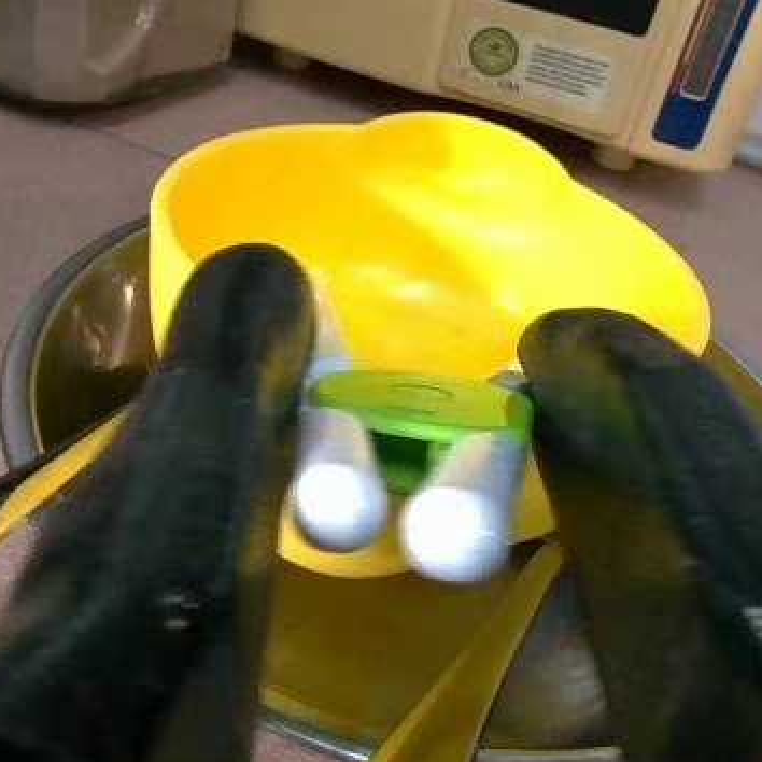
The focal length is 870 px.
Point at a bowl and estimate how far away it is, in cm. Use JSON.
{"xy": [446, 229], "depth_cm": 21.9}
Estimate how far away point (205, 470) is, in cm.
6.8
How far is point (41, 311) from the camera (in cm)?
17.1
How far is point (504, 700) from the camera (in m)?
0.117
